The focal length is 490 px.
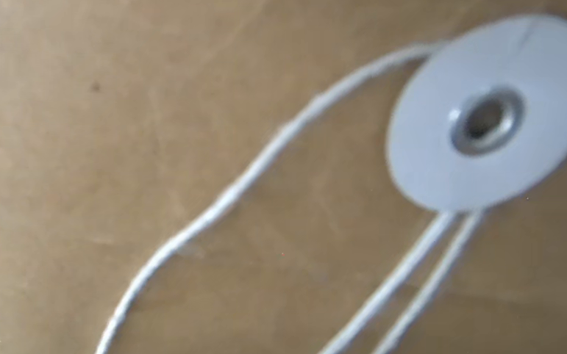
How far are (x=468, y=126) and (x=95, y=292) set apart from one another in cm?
5.1

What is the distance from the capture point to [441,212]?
2.79 inches

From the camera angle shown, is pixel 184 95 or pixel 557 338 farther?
pixel 557 338

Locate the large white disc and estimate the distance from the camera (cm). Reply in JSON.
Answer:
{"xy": [493, 123], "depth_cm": 6.7}

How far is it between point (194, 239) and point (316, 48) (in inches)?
1.09

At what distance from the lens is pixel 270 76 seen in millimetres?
62

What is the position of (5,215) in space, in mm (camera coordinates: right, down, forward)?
(-39, 5, 63)

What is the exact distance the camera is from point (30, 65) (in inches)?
2.16

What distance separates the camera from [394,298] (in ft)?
0.252

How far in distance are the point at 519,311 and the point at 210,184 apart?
44 mm

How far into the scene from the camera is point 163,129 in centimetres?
6.2

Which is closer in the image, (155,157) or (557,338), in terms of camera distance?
(155,157)

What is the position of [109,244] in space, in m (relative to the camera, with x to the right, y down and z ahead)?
(-0.024, 0.009, 0.068)

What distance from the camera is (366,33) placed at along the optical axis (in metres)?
0.061

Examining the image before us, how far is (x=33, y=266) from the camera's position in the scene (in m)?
0.067

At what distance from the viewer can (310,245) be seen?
0.234 ft

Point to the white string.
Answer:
(176,244)

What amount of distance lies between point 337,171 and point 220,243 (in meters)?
0.017
